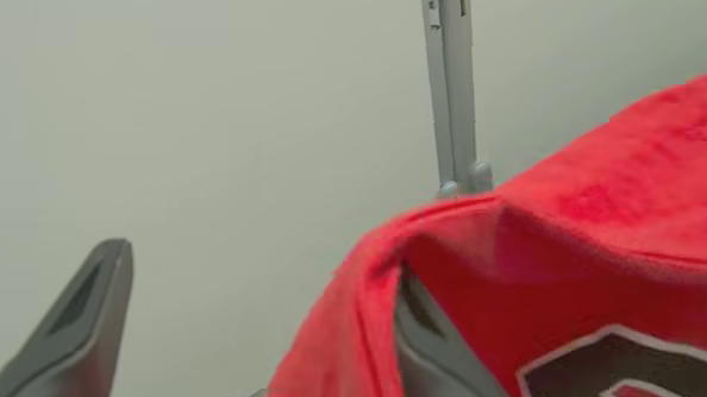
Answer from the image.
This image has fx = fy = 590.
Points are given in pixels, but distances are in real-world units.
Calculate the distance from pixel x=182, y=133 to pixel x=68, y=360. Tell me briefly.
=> Around 564 mm, point to point.
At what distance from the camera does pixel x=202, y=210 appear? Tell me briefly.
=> Approximately 655 mm.
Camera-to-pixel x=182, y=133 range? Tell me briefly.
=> Around 606 mm.
